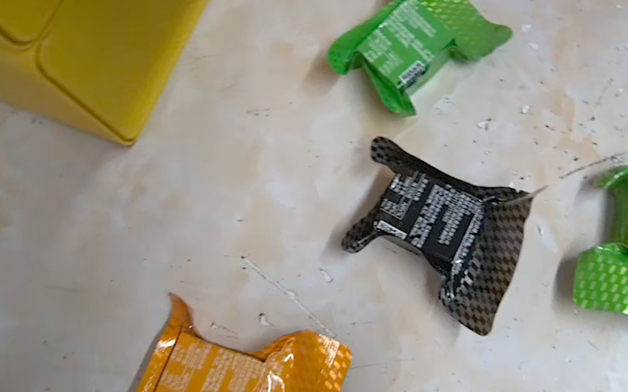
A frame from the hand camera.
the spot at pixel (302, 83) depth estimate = 275 mm.
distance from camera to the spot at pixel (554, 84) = 249 mm.
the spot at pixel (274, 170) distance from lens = 261 mm.
